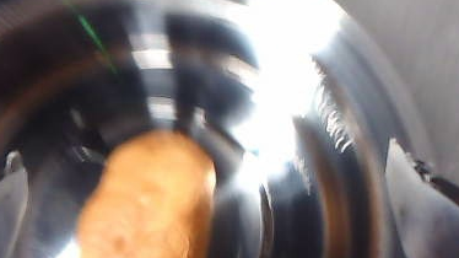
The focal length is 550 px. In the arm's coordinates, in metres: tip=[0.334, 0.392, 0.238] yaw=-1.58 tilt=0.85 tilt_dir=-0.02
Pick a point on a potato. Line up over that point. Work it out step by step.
Potato: at (146, 236)
Spot straight below the gripper: (202, 252)
Gap right in the picture ≈ -0.023 m
Gap up in the picture ≈ 0.004 m
Picture right, in the arm's axes = (cos(yaw), sin(yaw)) = (cos(-1.58), sin(-1.58)) = (-0.009, -1.000)
Picture up, in the arm's axes = (-sin(yaw), cos(yaw)) = (1.000, -0.009)
Move = gap right * picture right + gap up * picture up = -0.023 * (-0.009, -1.000) + 0.004 * (1.000, -0.009) = (0.004, 0.023) m
Target = tip + move = (0.334, 0.392) + (0.004, 0.023) = (0.338, 0.415) m
Length of the move = sqrt(0.004^2 + 0.023^2) = 0.023 m
Lined up before moving (within 0.02 m)? 0.023 >= 0.02, so no
